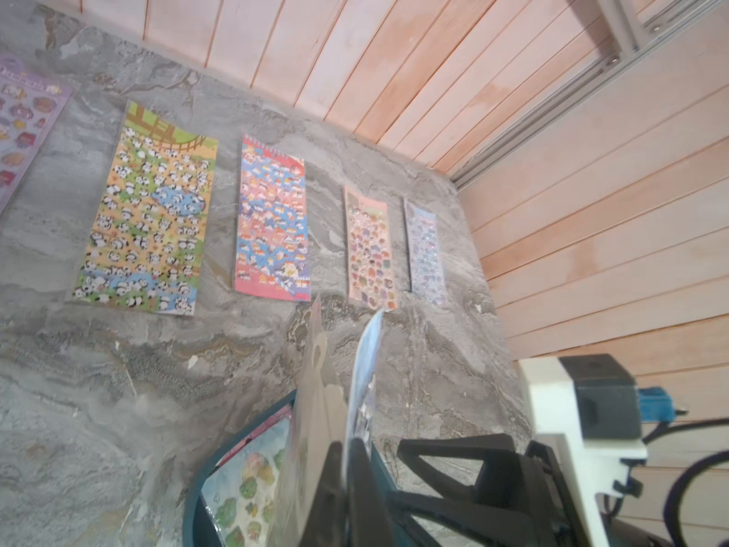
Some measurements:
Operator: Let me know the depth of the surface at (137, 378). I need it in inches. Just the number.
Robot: 9.9
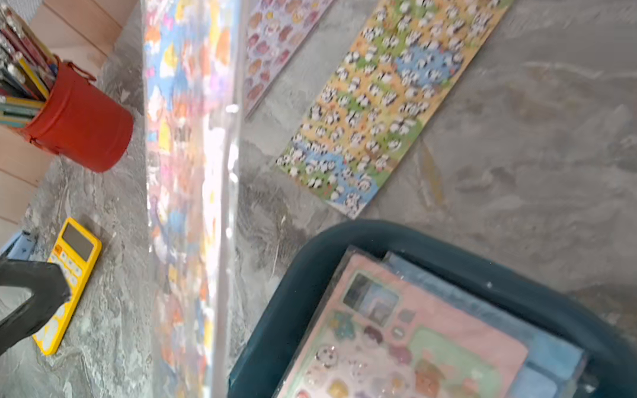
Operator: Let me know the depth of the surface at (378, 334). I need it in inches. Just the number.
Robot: 9.3
